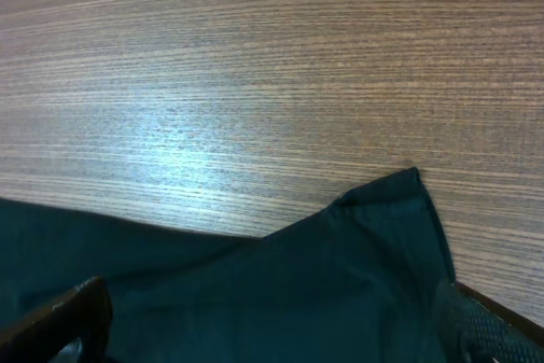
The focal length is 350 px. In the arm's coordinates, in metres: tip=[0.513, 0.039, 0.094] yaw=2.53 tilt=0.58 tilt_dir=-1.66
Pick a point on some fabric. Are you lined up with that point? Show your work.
Fabric: pixel (312, 293)
Where the gripper would land: (336, 244)
Error right in the image ≈ -0.013 m
Error up in the image ≈ -0.028 m
Image right, in the arm's axes = (cos(yaw), sin(yaw)) = (cos(2.53), sin(2.53)) = (-0.819, 0.574)
Image up, in the arm's axes = (-sin(yaw), cos(yaw)) = (-0.574, -0.819)
Move = error right × image right + error up × image up = -0.013 × (-0.819, 0.574) + (-0.028) × (-0.574, -0.819) = (0.027, 0.015) m
Goal = tip + move = (0.513, 0.039) + (0.027, 0.015) = (0.540, 0.054) m
Length of the move = √(0.027² + 0.015²) = 0.031 m
Lined up (within 0.02 m)? 0.031 ≥ 0.02, so no
